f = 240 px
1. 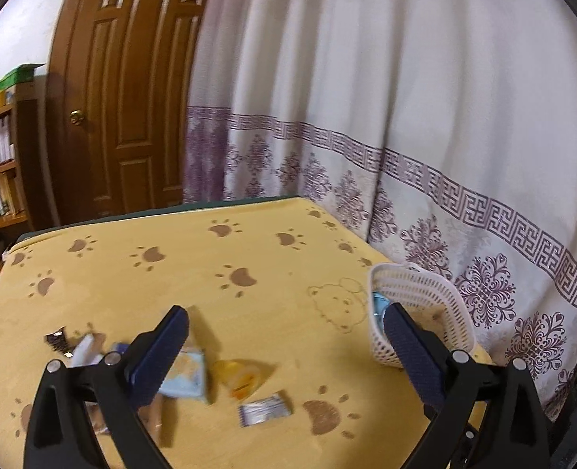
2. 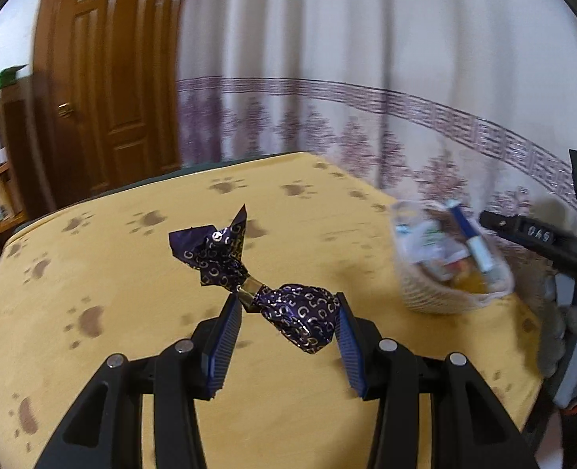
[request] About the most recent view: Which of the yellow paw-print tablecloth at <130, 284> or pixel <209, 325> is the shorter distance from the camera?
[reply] Pixel <209, 325>
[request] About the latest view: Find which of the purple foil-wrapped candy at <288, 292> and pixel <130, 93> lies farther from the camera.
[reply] Pixel <130, 93>
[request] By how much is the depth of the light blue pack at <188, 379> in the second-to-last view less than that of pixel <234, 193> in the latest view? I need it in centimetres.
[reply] 21.5 centimeters
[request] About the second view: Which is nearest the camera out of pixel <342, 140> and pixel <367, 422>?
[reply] Pixel <367, 422>
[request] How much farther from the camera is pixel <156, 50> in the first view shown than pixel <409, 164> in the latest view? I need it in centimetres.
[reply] 36.9 centimeters
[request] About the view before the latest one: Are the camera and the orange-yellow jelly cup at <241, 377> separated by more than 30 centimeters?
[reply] Nope
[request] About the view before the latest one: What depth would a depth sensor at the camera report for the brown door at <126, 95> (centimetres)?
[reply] About 81.9 centimeters
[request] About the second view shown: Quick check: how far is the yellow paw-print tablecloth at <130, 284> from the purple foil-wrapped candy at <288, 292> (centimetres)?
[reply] About 23.3 centimeters
